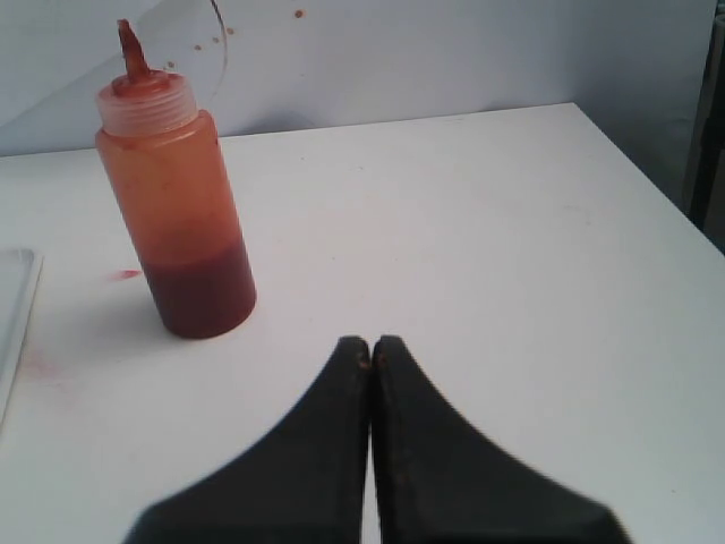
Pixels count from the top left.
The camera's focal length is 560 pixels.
Prompt: In this image, is point (513, 476) over 40 millimeters away from the camera?
Response: Yes

Prompt: In this image, is point (666, 249) over 300 millimeters away from the camera?
Response: Yes

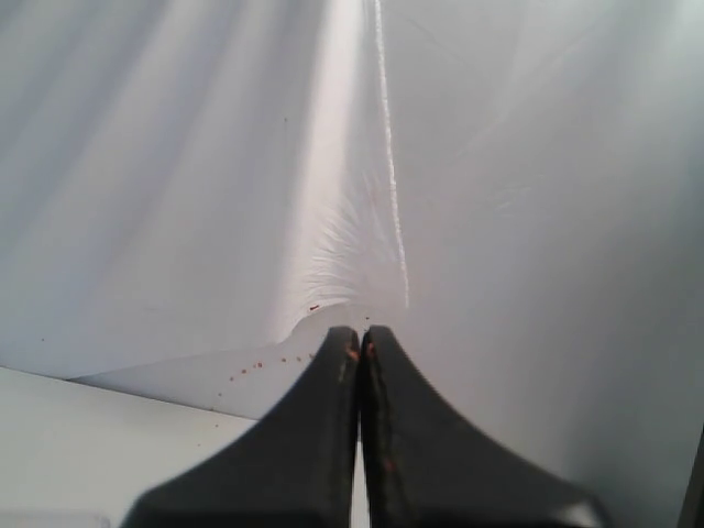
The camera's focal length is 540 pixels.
Prompt: In this image, is point (21, 441) over 1000 millimeters away from the camera?
Response: No

Prompt: In this image, is point (131, 144) over 400 millimeters away from the camera?
Response: Yes

